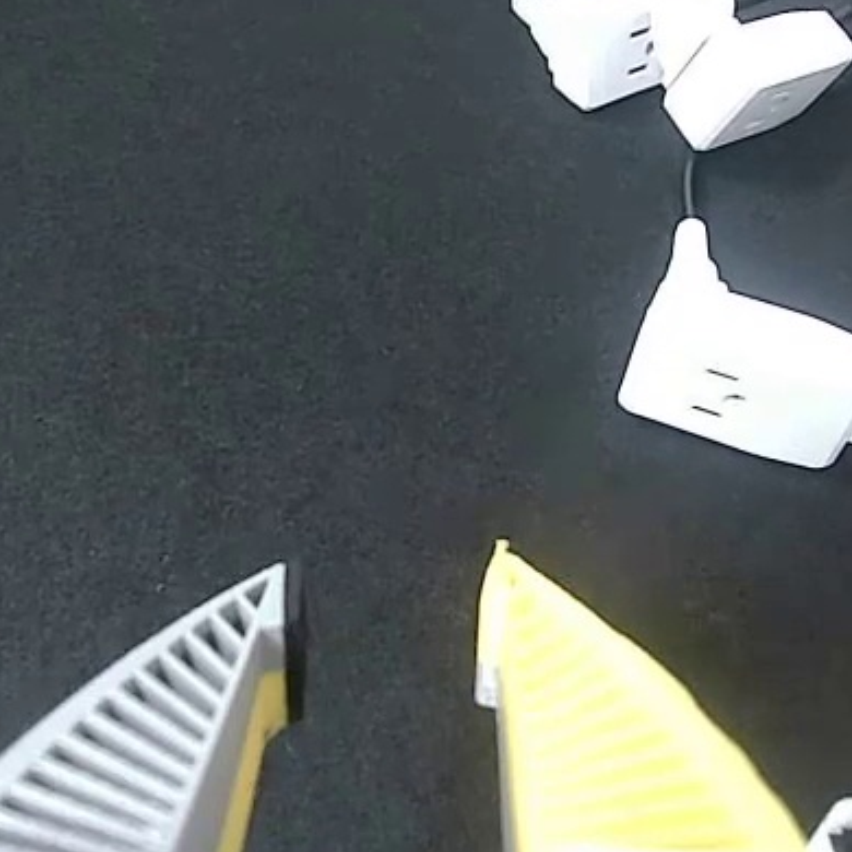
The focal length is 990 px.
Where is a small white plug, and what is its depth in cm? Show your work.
Position in the image: (754, 73)
Opposite edges: (675, 125), (834, 19)
Size in the image = sqrt((834 - 675)^2 + (125 - 19)^2) = 191 px
Physical size ≈ 5.2 cm
Depth = focal length * physical size / size in the image = 990 * 5.2 / 191 = 27.0 cm
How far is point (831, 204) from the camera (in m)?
0.272
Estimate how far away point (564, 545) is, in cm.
21.9
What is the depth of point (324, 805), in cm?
19.2
